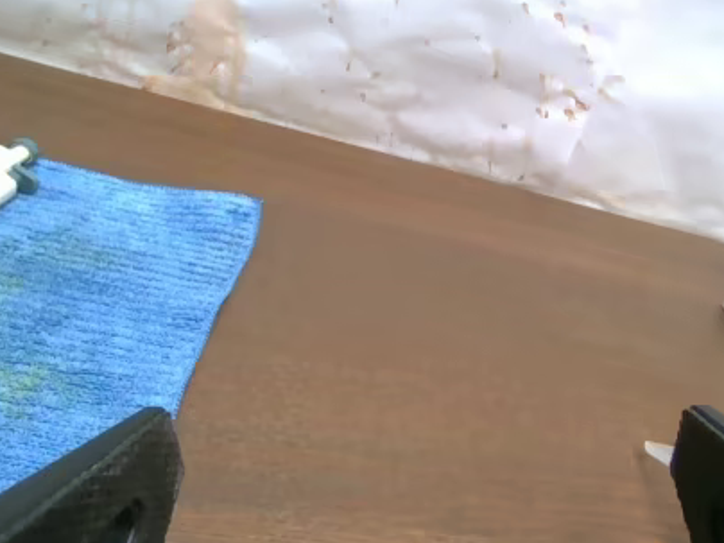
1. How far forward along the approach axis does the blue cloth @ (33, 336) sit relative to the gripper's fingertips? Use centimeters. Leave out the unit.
14.9
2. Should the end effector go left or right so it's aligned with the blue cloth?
left
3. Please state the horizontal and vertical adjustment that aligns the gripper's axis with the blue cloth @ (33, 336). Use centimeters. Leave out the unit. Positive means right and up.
(-19.9, -10.2)
